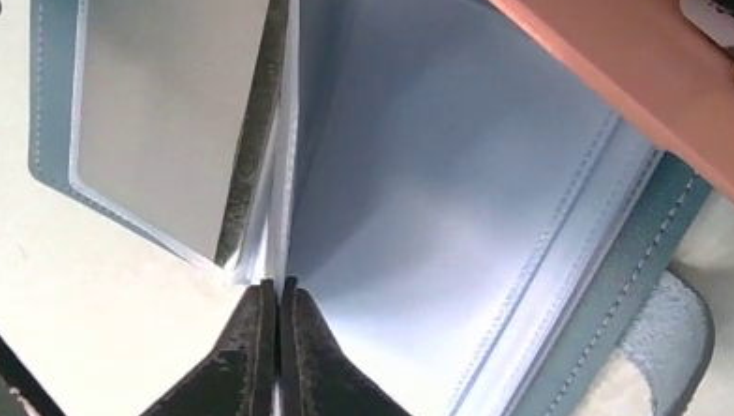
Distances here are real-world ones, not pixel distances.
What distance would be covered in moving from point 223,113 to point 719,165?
11.0cm

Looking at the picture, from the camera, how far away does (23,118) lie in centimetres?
23.9

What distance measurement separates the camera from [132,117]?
19.9 centimetres

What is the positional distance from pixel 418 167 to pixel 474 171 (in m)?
0.01

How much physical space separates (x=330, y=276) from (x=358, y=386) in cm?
10.0

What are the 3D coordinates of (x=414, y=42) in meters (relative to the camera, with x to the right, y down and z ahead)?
(0.009, -0.033, 0.164)

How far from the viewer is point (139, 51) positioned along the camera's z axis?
189 millimetres

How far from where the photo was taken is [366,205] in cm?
18.5

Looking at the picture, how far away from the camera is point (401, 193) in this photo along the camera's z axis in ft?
0.59

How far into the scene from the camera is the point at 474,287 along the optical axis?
18.3 cm

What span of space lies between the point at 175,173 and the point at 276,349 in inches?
3.94

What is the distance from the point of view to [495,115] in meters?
0.17

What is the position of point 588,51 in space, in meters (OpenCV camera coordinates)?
(0.029, -0.021, 0.111)

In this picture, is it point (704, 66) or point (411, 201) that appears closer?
point (704, 66)

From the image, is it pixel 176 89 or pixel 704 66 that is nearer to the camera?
pixel 704 66

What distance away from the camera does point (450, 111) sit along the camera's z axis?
0.17 m

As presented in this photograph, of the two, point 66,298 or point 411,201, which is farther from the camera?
point 66,298

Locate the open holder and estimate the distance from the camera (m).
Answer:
(590, 304), 0.171 m
